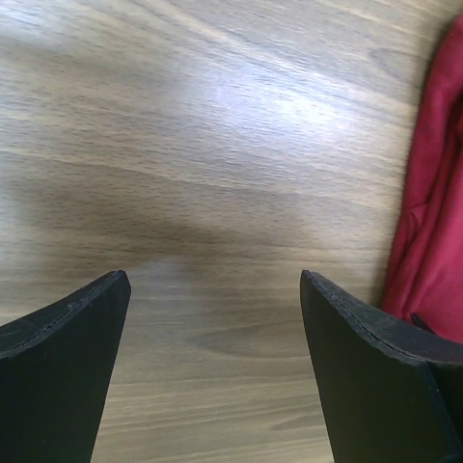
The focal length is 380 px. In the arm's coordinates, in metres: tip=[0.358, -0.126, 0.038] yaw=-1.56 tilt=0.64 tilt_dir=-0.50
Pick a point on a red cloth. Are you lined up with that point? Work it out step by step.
Red cloth: pixel (462, 256)
Going straight down, the gripper lands at: (197, 256)
Gap right in the picture ≈ 0.142 m
Gap up in the picture ≈ -0.014 m
Picture right, in the arm's axes = (cos(yaw), sin(yaw)) = (cos(-1.56), sin(-1.56)) = (0.011, -1.000)
Picture up, in the arm's axes = (-sin(yaw), cos(yaw)) = (1.000, 0.011)
Move = gap right × picture right + gap up × picture up = 0.142 × (0.011, -1.000) + (-0.014) × (1.000, 0.011) = (-0.012, -0.142) m
New position = tip + move = (0.358, -0.126) + (-0.012, -0.142) = (0.346, -0.268) m
Length of the move = √((-0.012)² + (-0.142)²) = 0.143 m
Lined up (within 0.02 m)? 0.143 ≥ 0.02, so no
